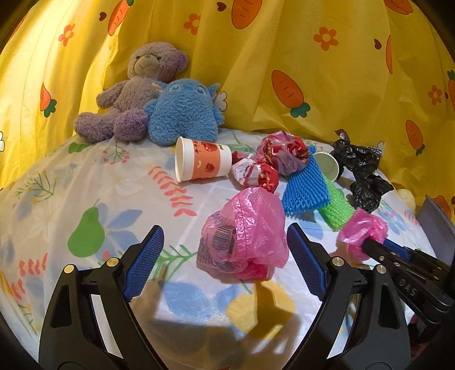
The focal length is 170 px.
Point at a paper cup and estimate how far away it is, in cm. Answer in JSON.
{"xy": [198, 159], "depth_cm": 24.9}
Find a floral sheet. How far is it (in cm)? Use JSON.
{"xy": [86, 202], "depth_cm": 19.9}
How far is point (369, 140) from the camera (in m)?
0.383
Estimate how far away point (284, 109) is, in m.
0.493
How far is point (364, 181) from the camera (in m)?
0.250
